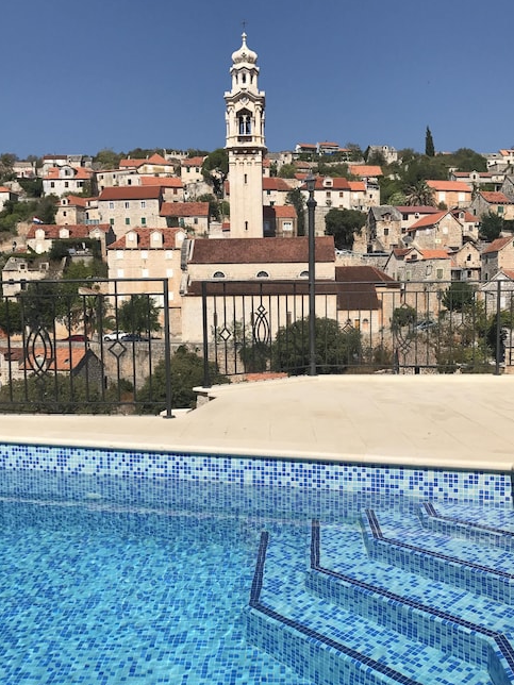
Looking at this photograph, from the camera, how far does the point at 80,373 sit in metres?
26.2

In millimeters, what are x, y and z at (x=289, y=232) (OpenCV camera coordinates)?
(3126, -10355, 58346)

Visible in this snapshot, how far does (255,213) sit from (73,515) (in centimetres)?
4799

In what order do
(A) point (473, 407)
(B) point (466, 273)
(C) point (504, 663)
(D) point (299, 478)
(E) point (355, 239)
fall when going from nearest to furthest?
(C) point (504, 663) → (D) point (299, 478) → (A) point (473, 407) → (B) point (466, 273) → (E) point (355, 239)

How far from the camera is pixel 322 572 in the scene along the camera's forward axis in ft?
9.13

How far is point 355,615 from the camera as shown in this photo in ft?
8.43

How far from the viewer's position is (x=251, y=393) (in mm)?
6318

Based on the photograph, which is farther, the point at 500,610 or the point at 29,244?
the point at 29,244

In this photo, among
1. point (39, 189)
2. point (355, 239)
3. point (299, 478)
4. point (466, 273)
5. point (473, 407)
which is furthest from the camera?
point (39, 189)

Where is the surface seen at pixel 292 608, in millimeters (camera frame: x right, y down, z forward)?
(150, 1142, 2590)

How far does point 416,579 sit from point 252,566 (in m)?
0.85

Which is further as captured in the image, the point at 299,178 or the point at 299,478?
the point at 299,178

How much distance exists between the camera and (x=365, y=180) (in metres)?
79.8

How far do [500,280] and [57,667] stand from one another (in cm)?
610

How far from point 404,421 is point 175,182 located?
235 feet

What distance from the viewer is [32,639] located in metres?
2.56

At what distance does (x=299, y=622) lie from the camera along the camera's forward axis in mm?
2455

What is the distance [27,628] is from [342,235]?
6664 centimetres

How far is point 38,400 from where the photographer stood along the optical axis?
17.5ft

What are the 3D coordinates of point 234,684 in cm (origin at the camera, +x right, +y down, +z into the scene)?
(-8, 126, 222)

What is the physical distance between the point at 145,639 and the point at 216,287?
1463 inches

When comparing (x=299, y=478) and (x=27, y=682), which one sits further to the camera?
(x=299, y=478)

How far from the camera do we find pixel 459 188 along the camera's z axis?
75.9 metres
